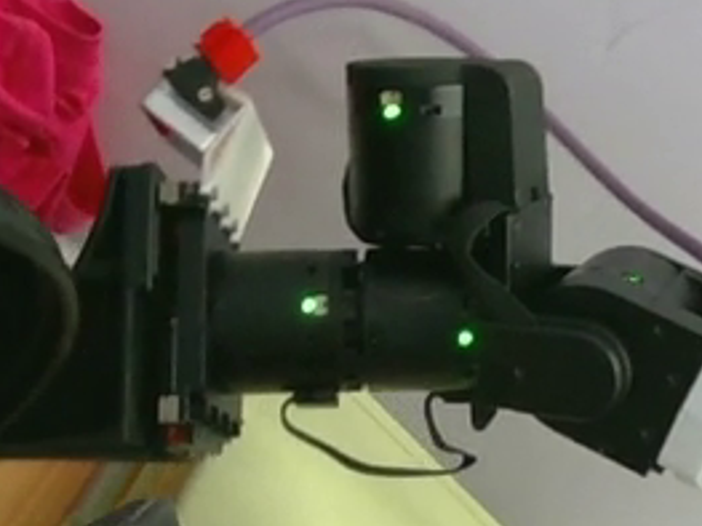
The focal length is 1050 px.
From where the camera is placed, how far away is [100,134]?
0.628m

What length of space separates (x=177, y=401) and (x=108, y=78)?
287mm

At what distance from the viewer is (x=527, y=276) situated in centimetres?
37.9

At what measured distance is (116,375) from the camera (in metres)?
0.376

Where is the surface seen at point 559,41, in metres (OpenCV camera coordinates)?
(0.105, -0.110, 0.534)

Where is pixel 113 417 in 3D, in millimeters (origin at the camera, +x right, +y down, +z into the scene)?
(-82, 55, 371)

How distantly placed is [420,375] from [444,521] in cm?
21.3

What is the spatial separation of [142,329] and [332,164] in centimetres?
24.2

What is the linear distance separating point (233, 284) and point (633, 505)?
0.391m

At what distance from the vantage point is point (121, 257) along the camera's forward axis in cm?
38.1

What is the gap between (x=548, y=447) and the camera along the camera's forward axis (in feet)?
2.165

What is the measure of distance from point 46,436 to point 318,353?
101mm

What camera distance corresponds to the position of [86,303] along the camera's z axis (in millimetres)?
387

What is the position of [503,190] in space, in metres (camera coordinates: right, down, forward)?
(0.053, -0.024, 0.367)

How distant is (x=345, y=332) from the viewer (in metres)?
0.385

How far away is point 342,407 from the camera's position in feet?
1.835

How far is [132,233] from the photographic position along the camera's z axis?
381 mm

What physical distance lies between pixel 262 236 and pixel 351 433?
143 millimetres
